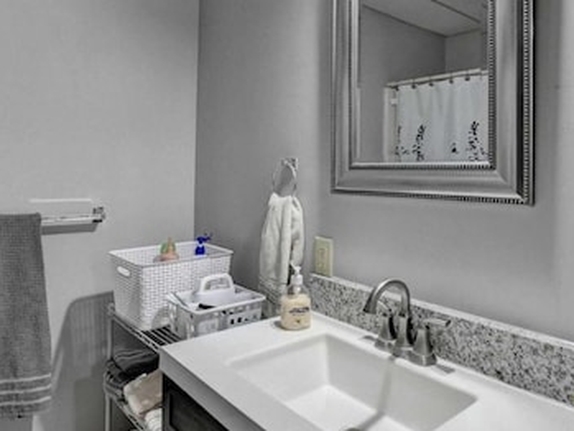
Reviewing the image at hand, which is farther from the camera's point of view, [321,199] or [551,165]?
[321,199]

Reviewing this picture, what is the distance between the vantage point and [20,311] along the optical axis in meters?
1.53

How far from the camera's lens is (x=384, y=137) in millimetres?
1120

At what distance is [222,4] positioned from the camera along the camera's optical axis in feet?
5.61

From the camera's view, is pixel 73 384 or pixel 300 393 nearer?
pixel 300 393

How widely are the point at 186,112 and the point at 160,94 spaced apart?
125 mm

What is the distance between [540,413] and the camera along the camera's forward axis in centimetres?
76

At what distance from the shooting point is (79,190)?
65.7 inches

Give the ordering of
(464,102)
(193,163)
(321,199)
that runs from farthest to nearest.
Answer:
1. (193,163)
2. (321,199)
3. (464,102)

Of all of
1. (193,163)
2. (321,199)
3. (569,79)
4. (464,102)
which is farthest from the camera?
(193,163)

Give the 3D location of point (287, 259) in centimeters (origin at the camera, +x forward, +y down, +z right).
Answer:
(132, 12, 1)

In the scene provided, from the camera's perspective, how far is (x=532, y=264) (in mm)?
848

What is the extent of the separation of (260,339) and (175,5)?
138 cm

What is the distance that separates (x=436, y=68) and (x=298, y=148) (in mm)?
518

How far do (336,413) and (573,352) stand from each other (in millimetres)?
511

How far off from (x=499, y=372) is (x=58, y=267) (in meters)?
1.43

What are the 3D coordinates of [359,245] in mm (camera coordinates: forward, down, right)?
(1207, 77, 197)

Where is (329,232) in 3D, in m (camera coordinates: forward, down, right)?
(1.29, 0.04, 0.13)

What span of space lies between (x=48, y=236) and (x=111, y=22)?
2.59 feet

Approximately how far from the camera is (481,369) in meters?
0.90

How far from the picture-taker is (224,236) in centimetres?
175

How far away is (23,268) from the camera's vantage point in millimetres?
1523
